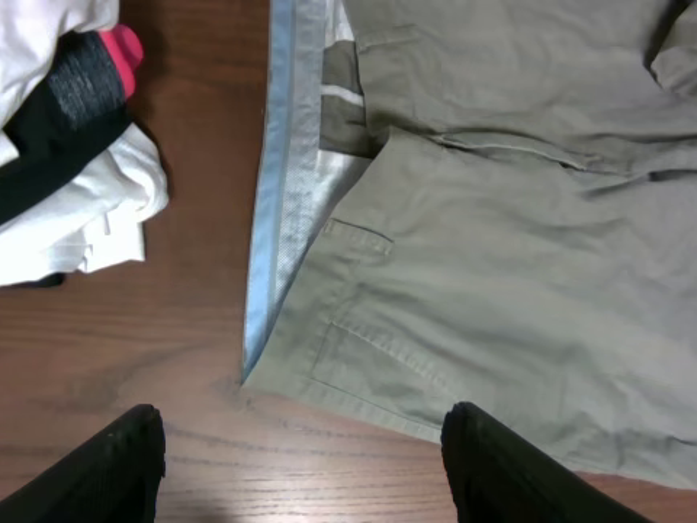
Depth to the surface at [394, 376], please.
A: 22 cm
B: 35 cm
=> B
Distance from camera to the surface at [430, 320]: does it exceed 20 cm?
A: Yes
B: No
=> A
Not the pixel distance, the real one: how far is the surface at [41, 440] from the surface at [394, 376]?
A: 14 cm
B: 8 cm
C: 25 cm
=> C
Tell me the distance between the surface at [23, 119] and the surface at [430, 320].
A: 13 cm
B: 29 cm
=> B
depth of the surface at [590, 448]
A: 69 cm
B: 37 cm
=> B
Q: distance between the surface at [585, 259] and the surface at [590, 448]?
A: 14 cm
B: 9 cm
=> A
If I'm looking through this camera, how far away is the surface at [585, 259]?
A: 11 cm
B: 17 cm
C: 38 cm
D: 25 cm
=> C
